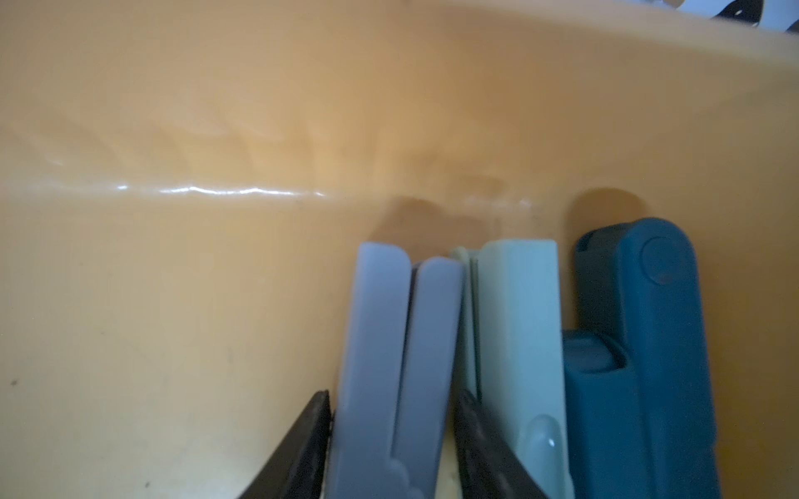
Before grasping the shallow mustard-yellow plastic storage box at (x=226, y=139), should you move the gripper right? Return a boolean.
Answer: False
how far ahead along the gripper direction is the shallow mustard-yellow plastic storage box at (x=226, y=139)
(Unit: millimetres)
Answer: About 25 mm.
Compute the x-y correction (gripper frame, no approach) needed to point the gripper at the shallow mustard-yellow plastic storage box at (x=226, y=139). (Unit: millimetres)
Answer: Left: 51 mm and up: 78 mm.
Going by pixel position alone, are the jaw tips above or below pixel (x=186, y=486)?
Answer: Above.
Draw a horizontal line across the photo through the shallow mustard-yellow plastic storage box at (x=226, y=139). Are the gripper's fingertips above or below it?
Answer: Below.
